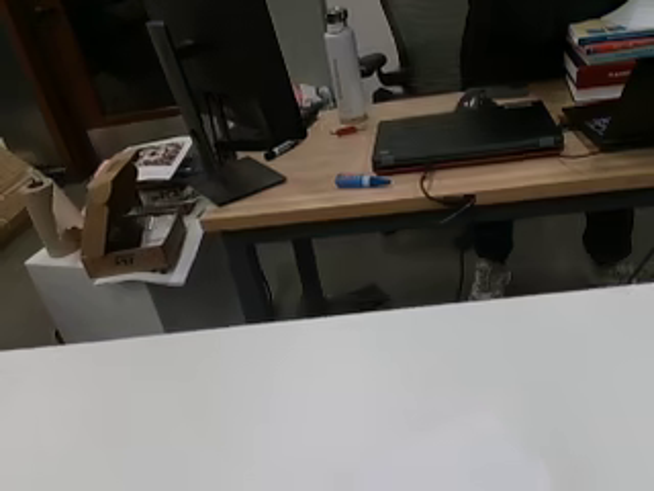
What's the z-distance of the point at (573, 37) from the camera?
4.7 feet
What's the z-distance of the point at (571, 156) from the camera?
3.8 feet
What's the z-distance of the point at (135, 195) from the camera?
5.4 feet
